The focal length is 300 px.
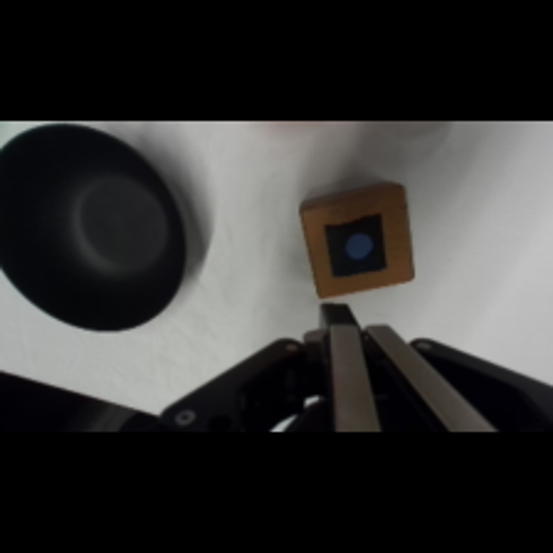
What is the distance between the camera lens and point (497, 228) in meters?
0.277

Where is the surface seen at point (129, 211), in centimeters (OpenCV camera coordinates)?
(-14.5, -6.8, 29.3)

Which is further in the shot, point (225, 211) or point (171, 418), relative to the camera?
point (225, 211)

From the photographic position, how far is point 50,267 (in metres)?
0.291

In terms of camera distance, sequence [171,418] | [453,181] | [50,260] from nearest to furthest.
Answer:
[171,418] → [453,181] → [50,260]

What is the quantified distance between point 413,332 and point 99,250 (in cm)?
33.8

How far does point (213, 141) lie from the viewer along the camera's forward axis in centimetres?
26.8

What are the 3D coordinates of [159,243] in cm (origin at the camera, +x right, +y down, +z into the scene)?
(-12.0, -3.8, 30.2)

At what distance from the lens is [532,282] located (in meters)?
0.291

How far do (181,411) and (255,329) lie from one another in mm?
249

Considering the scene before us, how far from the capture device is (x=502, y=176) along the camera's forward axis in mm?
262

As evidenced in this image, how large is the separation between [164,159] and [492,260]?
32.5cm

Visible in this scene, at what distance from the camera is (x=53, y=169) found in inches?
10.25

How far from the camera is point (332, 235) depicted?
24.5 cm

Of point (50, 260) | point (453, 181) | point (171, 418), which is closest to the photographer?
point (171, 418)

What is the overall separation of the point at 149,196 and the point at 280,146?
133 mm

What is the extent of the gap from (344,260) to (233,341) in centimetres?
16.1

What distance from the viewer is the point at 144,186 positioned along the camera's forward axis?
0.929 feet

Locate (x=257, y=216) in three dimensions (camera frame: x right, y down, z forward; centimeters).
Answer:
(-1.9, -6.2, 28.7)

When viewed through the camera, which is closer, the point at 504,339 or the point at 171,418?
the point at 171,418

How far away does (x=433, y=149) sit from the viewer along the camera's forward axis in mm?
259

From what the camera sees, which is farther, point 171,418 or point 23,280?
point 23,280

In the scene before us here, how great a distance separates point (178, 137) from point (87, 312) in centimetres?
18.8
